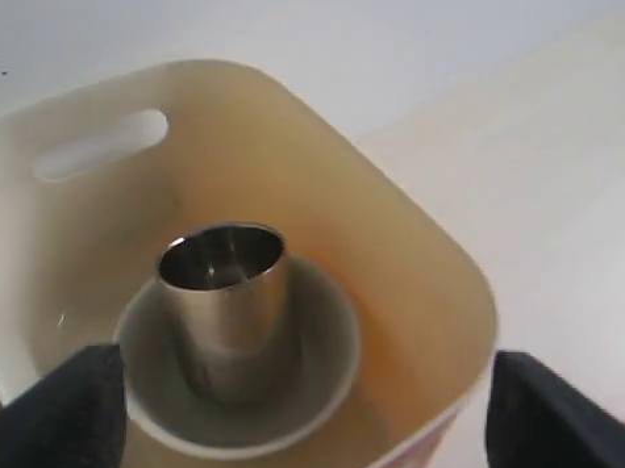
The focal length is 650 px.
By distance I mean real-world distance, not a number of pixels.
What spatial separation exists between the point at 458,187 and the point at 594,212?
0.329 ft

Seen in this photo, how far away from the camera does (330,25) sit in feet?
1.454

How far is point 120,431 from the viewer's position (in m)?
0.117

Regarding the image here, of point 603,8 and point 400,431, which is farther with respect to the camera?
point 603,8

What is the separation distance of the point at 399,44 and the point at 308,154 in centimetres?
20.3

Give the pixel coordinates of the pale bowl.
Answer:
(334, 362)

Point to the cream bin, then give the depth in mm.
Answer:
(448,283), 276 mm

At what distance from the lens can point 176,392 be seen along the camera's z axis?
0.357 m

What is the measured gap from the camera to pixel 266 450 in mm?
321

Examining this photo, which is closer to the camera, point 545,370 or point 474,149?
point 545,370

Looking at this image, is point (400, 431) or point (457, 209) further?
point (457, 209)

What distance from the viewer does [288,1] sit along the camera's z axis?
0.405 metres

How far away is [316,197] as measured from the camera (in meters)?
0.353

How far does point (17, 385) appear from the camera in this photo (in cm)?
24.9

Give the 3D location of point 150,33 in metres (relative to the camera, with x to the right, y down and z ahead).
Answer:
(-0.089, -0.110, 0.354)

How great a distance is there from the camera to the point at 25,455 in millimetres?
81

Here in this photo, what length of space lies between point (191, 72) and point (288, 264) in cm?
12.5

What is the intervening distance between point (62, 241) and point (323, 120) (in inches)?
6.99

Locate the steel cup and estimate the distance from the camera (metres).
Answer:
[224, 310], 0.313 metres

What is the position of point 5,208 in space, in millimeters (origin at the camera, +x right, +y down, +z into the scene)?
(-161, -14, 340)
